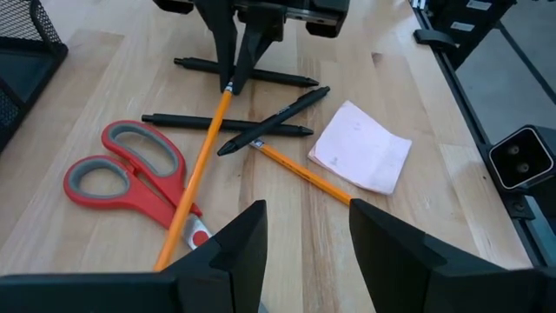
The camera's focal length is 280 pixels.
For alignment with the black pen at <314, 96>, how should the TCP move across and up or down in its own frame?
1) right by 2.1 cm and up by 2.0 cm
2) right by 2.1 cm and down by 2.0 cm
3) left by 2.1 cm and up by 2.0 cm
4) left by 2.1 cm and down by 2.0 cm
1)
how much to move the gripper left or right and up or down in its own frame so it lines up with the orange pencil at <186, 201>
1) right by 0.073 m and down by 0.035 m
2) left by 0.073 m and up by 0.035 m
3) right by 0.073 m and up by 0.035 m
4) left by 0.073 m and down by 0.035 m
4)
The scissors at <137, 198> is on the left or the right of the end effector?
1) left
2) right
1)
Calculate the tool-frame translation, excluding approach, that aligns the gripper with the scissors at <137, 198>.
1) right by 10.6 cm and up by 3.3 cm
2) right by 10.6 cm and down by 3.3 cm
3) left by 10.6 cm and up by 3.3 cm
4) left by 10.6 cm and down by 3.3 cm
4)
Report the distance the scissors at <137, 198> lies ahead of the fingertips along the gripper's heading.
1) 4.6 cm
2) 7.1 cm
2)
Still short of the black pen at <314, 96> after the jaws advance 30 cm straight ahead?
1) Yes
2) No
2)
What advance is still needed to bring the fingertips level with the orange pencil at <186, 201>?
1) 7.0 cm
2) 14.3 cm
1)
